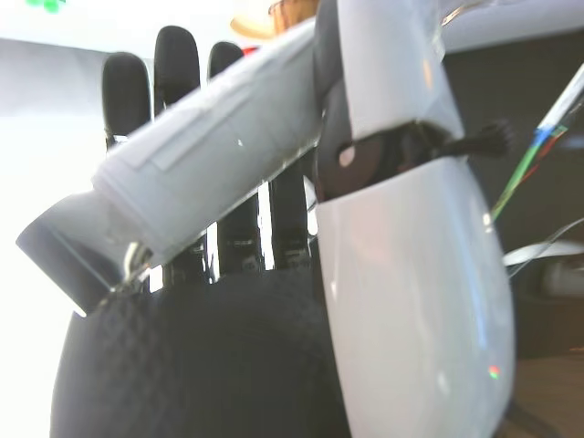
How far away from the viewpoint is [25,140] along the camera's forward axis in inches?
12.37

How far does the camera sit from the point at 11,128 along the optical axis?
30.2cm

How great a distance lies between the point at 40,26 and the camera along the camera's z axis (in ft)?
0.785

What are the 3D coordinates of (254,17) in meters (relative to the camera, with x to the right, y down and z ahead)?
(-0.039, -0.216, 0.281)

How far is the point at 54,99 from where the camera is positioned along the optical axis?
327mm

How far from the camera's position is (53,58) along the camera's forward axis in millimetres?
315

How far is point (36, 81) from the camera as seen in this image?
309 millimetres

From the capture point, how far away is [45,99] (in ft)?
1.048

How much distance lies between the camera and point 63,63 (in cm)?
32.4

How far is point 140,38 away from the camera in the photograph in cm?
30.7
